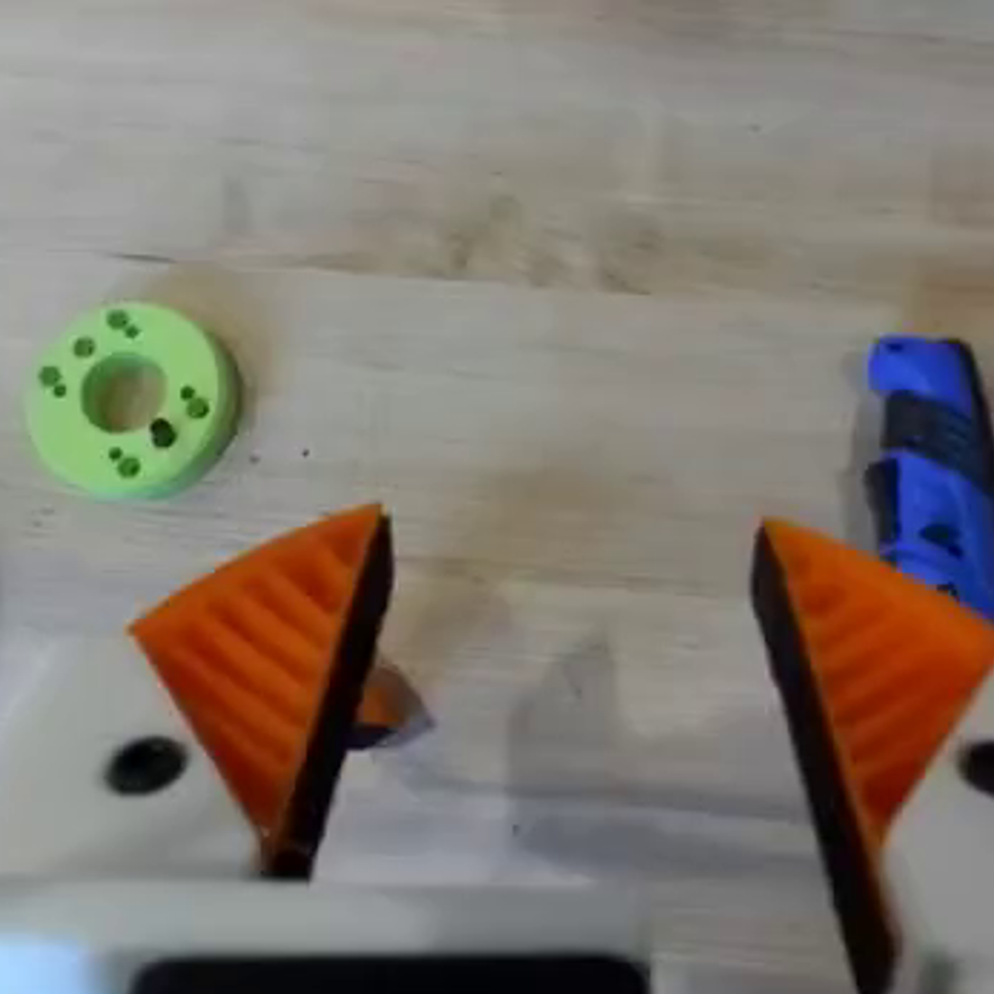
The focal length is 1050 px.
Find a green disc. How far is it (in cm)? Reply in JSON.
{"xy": [138, 385], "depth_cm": 48.1}
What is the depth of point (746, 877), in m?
0.428
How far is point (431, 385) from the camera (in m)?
0.482
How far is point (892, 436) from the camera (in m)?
0.441
